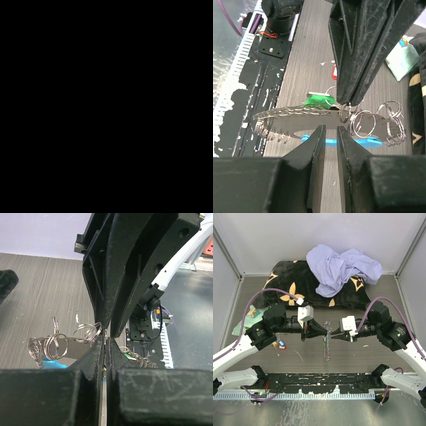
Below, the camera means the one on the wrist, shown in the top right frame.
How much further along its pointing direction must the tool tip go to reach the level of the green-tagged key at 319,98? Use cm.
2.6 cm
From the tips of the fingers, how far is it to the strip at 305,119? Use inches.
1.3 in
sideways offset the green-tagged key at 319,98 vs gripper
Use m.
left 0.011 m
